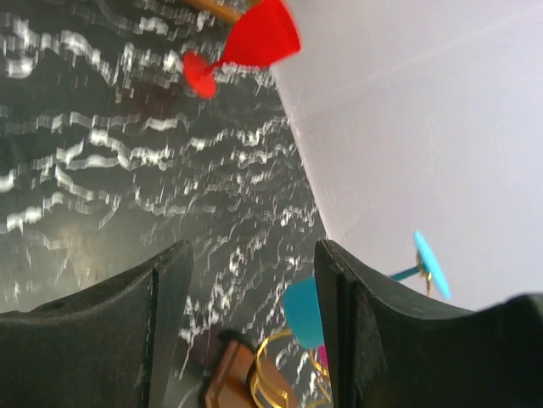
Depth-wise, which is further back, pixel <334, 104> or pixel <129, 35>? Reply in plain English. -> It would be pixel <334, 104>.
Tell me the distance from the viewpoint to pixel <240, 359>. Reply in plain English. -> The depth is 45 cm.
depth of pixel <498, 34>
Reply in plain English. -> 62 cm from the camera.
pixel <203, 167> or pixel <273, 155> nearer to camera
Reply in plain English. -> Pixel <203, 167>, by the look of it.
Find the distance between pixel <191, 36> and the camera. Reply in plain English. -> Roughly 55 cm from the viewpoint.
